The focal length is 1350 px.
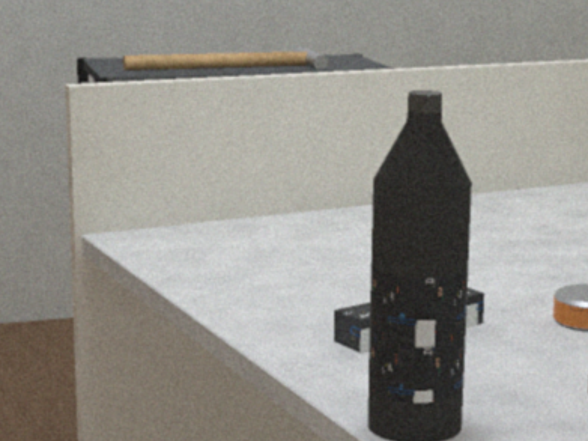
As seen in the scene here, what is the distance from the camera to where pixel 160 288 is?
1679 millimetres

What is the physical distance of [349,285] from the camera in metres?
1.696

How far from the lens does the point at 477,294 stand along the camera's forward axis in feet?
5.022

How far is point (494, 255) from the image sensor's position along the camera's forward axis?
72.48 inches

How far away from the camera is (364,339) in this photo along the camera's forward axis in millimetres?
1443

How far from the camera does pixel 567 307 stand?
151.9 cm
